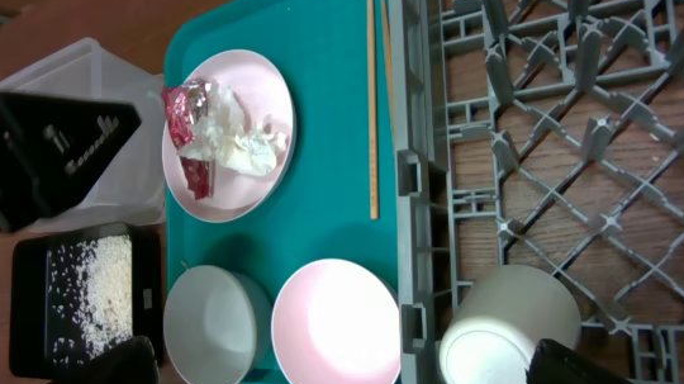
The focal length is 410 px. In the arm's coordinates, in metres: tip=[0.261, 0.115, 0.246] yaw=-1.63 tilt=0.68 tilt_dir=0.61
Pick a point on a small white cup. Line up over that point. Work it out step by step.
Small white cup: at (495, 345)
Where the gripper would land: (472, 291)
Error right in the image: about 0.017 m
Error up in the image: about -0.023 m
Image right, in the arm's axes = (cos(yaw), sin(yaw)) = (cos(-1.63), sin(-1.63)) = (-0.059, -0.998)
Image up, in the arm's axes = (-sin(yaw), cos(yaw)) = (0.998, -0.059)
Move = error right * image right + error up * image up = 0.017 * (-0.059, -0.998) + (-0.023) * (0.998, -0.059) = (-0.024, -0.016) m
Target = tip + move = (0.261, 0.115) + (-0.024, -0.016) = (0.237, 0.099) m
Length of the move = sqrt((-0.024)^2 + (-0.016)^2) = 0.029 m
Already lined up (within 0.02 m)? 0.029 >= 0.02, so no
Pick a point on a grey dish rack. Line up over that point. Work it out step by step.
Grey dish rack: at (598, 134)
Where the gripper would land: (472, 291)
Error right in the image: about 0.070 m
Error up in the image: about 0.088 m
Image right, in the arm's axes = (cos(yaw), sin(yaw)) = (cos(-1.63), sin(-1.63)) = (-0.059, -0.998)
Image up, in the arm's axes = (-sin(yaw), cos(yaw)) = (0.998, -0.059)
Move = error right * image right + error up * image up = 0.070 * (-0.059, -0.998) + 0.088 * (0.998, -0.059) = (0.084, -0.075) m
Target = tip + move = (0.261, 0.115) + (0.084, -0.075) = (0.345, 0.040) m
Length of the move = sqrt(0.084^2 + (-0.075)^2) = 0.113 m
Already lined up (within 0.02 m)? 0.113 >= 0.02, so no
